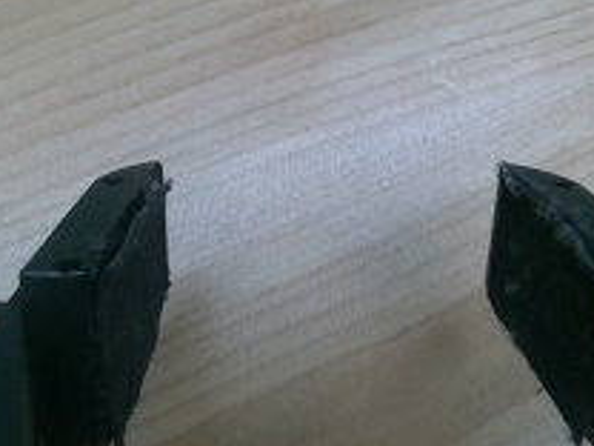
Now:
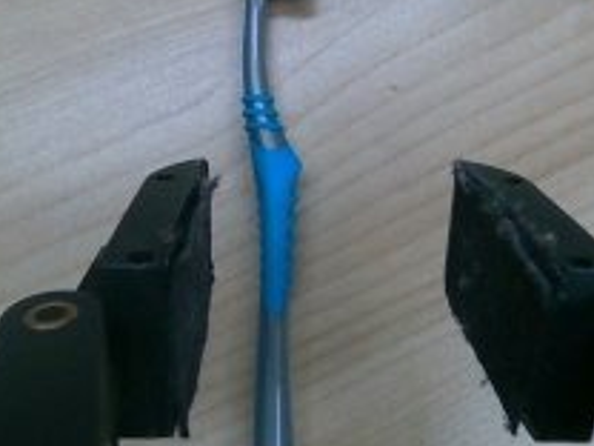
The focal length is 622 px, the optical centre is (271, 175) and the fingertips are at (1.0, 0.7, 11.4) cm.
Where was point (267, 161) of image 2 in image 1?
out of view
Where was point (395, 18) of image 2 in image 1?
out of view
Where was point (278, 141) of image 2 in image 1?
out of view
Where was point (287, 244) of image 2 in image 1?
out of view
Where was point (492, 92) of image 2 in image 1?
[113, 23]
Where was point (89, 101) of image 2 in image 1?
out of view
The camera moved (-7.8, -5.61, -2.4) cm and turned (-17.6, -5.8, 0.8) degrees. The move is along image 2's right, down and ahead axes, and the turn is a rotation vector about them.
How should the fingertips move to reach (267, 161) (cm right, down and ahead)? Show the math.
In image 1: out of view, so can't triangulate
Depth: about 14.2 cm
Right of the camera = (x - centre x) * depth / focal length = (267 - 271) * 14.2 / 622 = -0.1 cm
Down from the camera = (y - centre y) * depth / focal length = (161 - 175) * 14.2 / 622 = -0.3 cm
Offset = (right, down, depth) - fingertips = (-0.1, -0.3, 14.2) - (1.0, 0.7, 11.4) = (-1.1, -1.0, 2.8) cm
Between the fingers? no
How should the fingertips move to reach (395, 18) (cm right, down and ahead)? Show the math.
In image 1: out of view, so can't triangulate
Depth: about 15.8 cm
Right of the camera = (x - centre x) * depth / focal length = (395 - 271) * 15.8 / 622 = 3.1 cm
Down from the camera = (y - centre y) * depth / focal length = (18 - 175) * 15.8 / 622 = -4.0 cm
Offset = (right, down, depth) - fingertips = (3.1, -4.0, 15.8) - (1.0, 0.7, 11.4) = (2.1, -4.7, 4.4) cm
Between the fingers? no
